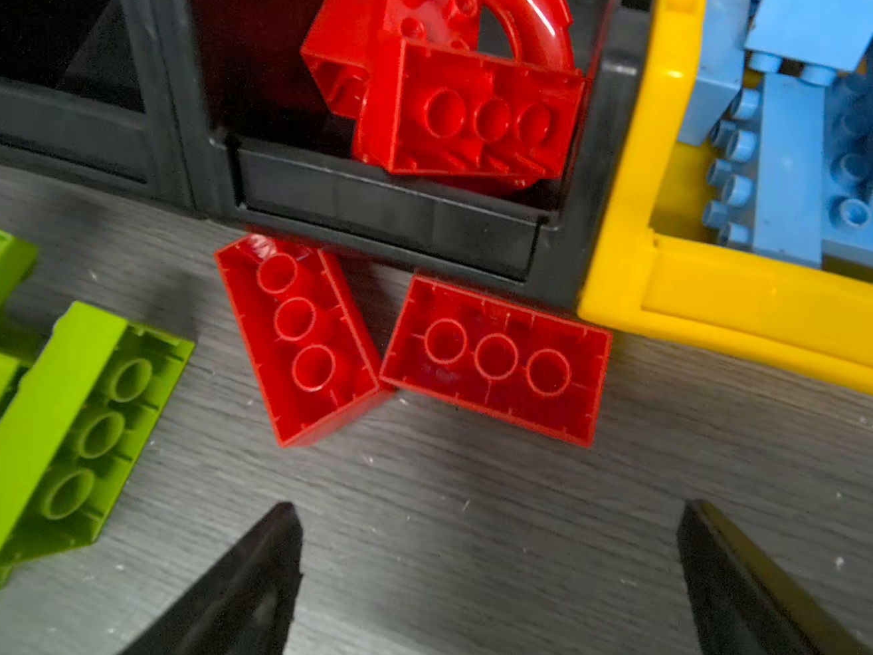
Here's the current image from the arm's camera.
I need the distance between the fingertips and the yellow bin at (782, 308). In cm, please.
About 9.0 cm from the yellow bin.
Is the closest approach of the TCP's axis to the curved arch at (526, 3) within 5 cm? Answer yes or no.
No.
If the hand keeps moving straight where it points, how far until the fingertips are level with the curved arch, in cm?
About 12.2 cm.
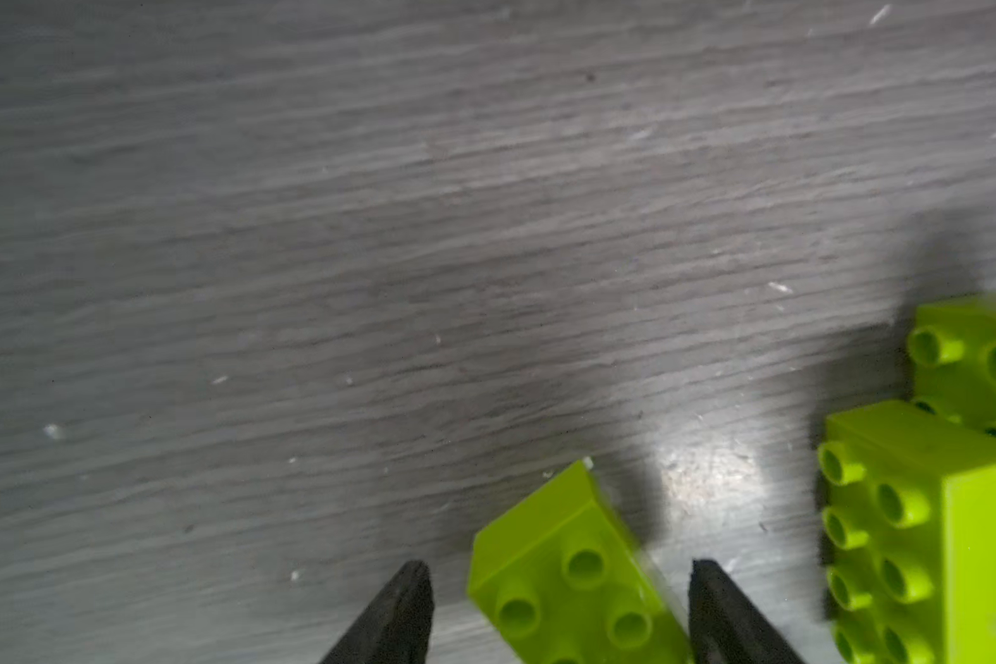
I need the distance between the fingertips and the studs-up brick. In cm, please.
About 1.4 cm from the studs-up brick.
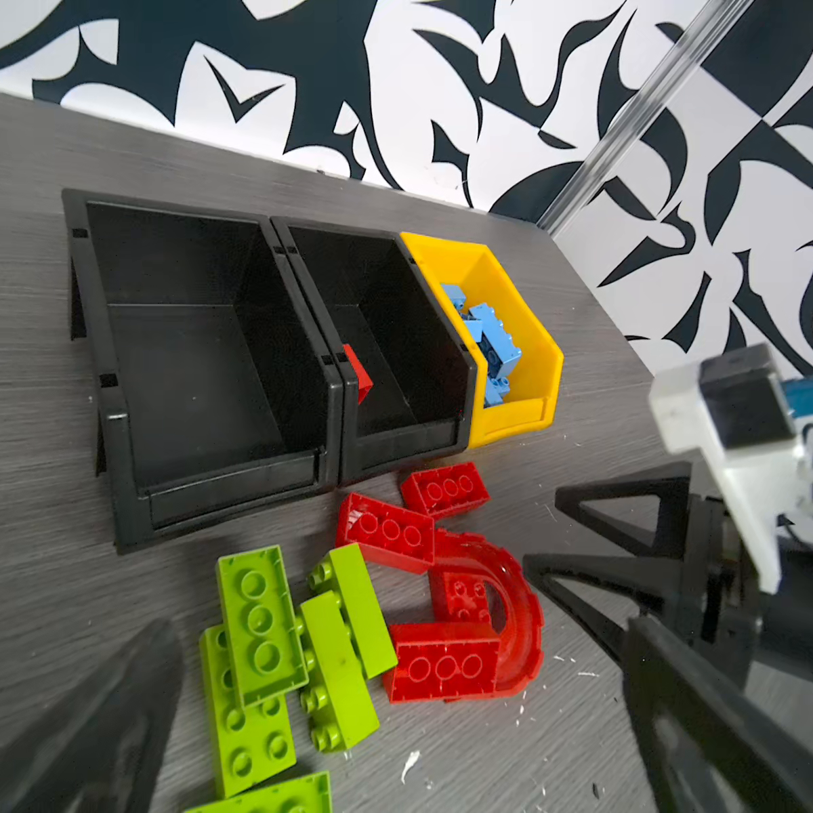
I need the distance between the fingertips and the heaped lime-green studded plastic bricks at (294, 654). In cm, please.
About 15.7 cm from the heaped lime-green studded plastic bricks at (294, 654).
